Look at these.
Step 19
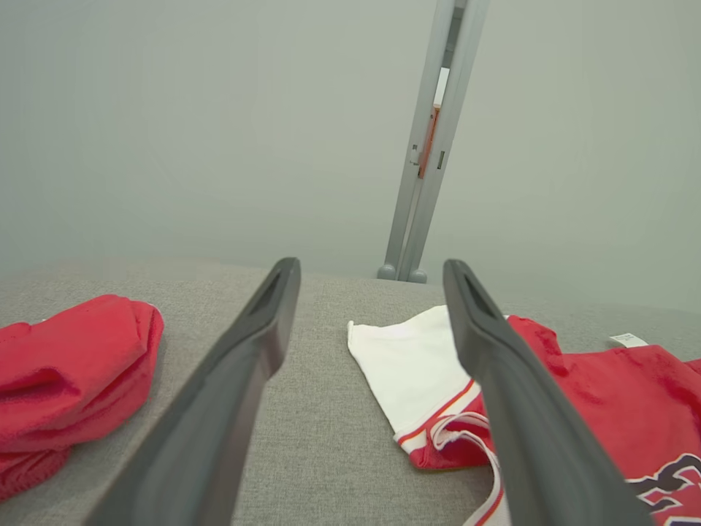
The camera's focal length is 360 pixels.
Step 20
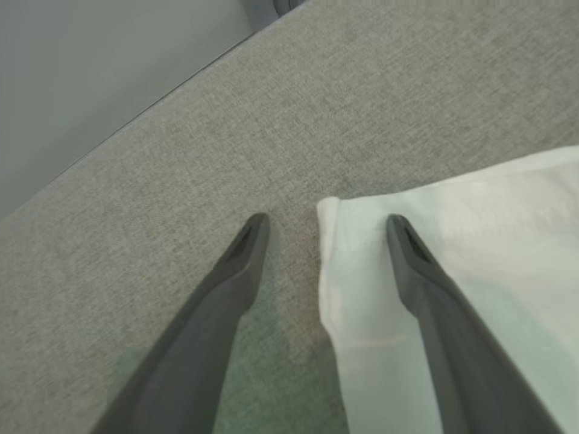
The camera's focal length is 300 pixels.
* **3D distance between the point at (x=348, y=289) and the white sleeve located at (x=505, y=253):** 5.1 centimetres
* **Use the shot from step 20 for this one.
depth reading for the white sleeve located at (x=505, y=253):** 8.7 centimetres
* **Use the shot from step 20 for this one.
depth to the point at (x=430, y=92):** 10.6 centimetres
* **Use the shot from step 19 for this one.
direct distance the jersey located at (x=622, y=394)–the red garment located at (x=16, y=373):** 43.9 centimetres
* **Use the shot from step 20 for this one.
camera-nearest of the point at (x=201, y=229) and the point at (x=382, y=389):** The point at (x=382, y=389)
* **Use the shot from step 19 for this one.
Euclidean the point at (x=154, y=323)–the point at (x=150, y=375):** 4.8 centimetres
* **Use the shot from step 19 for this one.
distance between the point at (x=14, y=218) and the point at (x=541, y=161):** 105.1 centimetres
